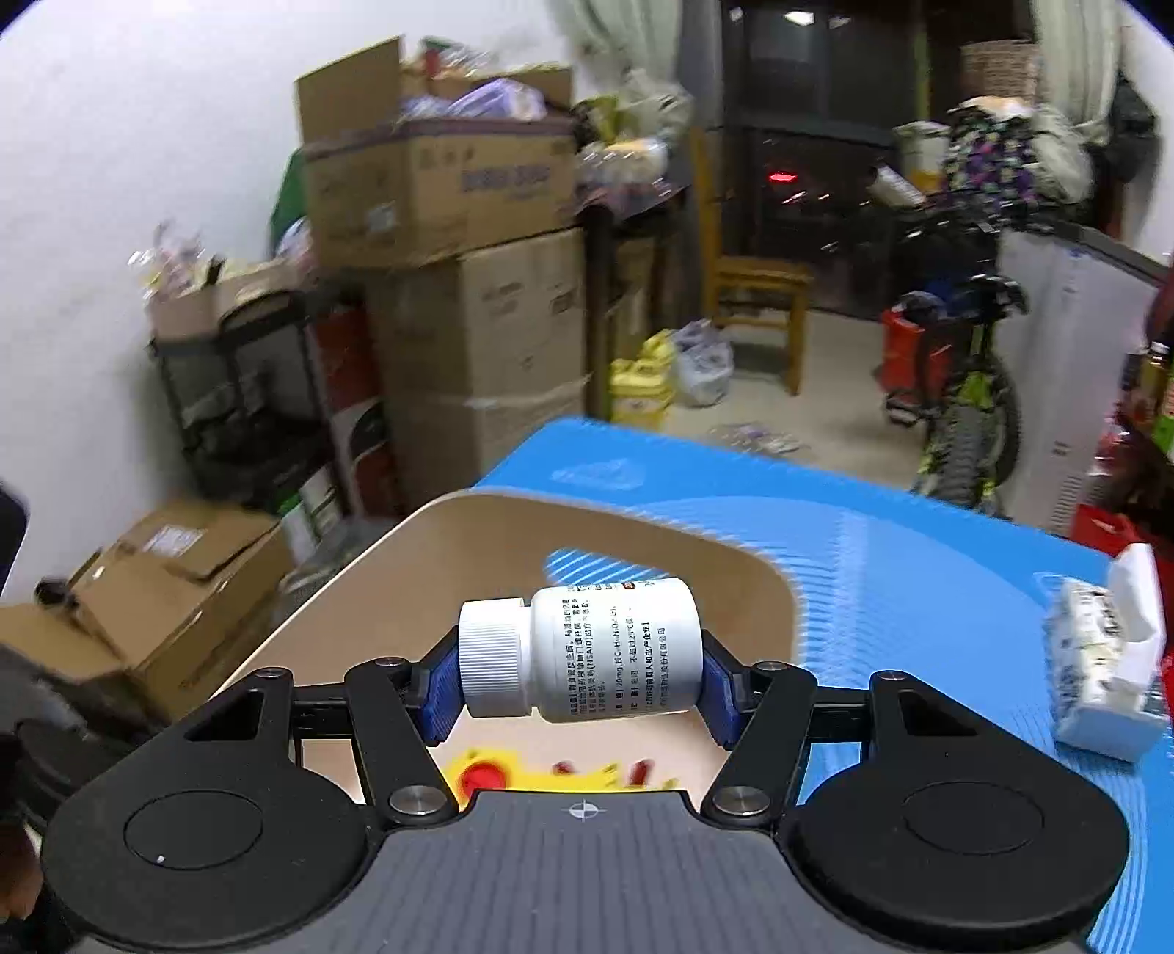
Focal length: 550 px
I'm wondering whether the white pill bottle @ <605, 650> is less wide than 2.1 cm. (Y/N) N
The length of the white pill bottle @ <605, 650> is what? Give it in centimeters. 5.3 cm
